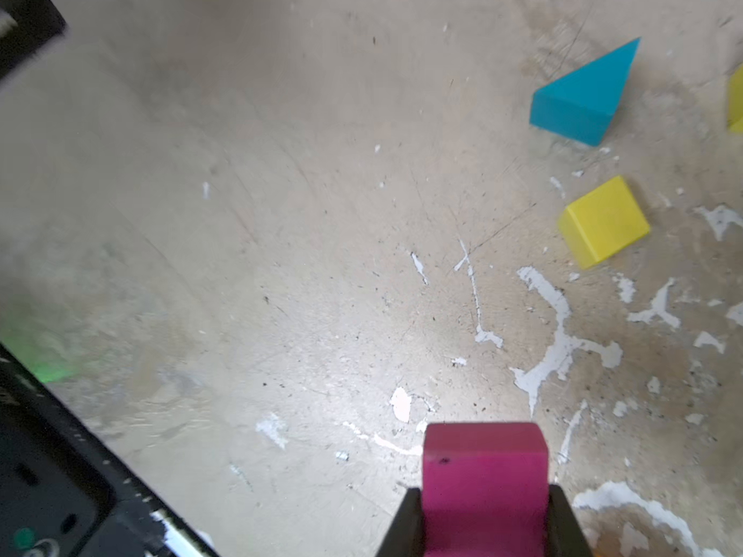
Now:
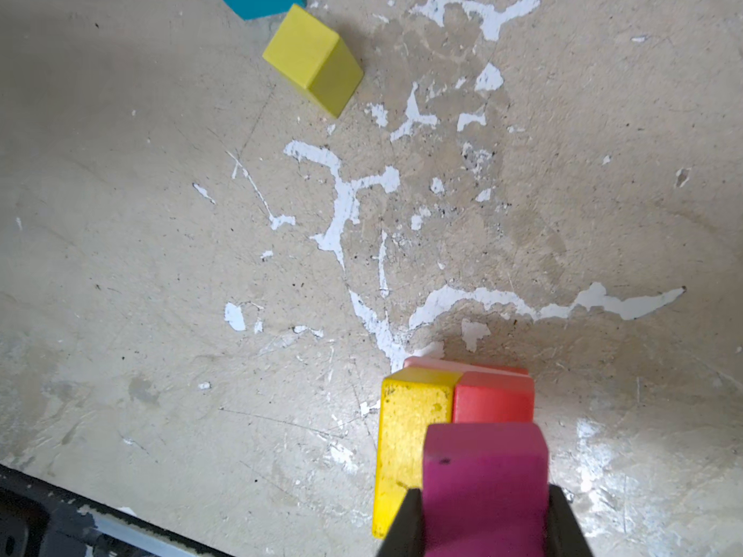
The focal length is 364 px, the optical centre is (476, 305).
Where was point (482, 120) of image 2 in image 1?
[721, 348]
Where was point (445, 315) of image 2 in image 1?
[612, 510]
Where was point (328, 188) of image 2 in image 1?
[547, 330]
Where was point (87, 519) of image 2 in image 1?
[158, 526]
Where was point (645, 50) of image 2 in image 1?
out of view
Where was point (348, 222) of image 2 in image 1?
[554, 373]
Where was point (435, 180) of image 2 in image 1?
[655, 379]
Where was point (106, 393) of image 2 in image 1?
[231, 410]
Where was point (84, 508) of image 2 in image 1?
[159, 514]
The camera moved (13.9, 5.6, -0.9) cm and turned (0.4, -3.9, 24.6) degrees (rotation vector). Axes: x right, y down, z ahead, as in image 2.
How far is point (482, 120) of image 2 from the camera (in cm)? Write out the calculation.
Same point in image 1: (721, 348)
Lens distortion: small, but non-square pixels can throw off triangulation
Estimated depth: about 19.6 cm
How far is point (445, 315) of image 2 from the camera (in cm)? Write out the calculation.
Same point in image 1: (612, 510)
Lens distortion: small, but non-square pixels can throw off triangulation
Estimated depth: about 19.7 cm
